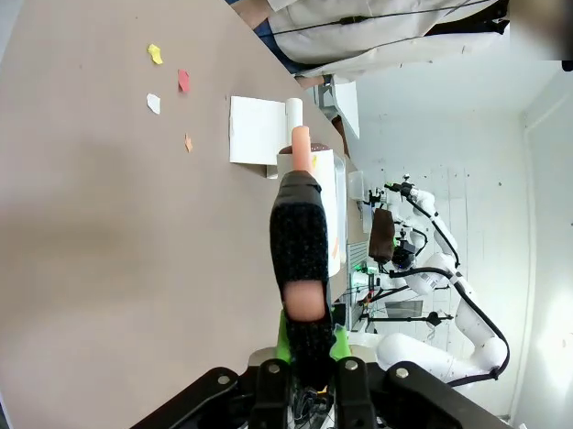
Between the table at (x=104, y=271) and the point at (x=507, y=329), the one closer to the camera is the table at (x=104, y=271).
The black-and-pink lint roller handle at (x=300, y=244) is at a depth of 0.099 meters.
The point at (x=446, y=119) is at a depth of 3.880 meters.
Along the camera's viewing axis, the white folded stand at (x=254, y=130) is 0.482 meters out.
